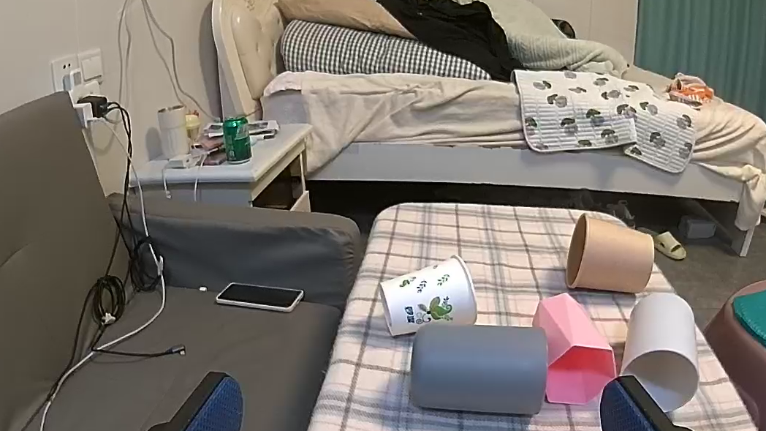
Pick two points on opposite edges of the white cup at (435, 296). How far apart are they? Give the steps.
True size ~ 8.5 cm
Edges: (384, 310), (473, 287)
Size in pixels = sqrt((473 - 384)**2 + (310 - 287)**2) = 92 px
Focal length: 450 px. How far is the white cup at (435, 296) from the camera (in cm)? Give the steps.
Distance = focal length * true size / size in pixels = 450 * 8.5 / 92 = 41.6 cm
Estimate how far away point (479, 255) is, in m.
0.588
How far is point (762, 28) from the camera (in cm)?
235.0
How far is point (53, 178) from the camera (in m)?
0.619
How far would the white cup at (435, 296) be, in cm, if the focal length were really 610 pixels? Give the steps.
Distance = focal length * true size / size in pixels = 610 * 8.5 / 92 = 56.4 cm
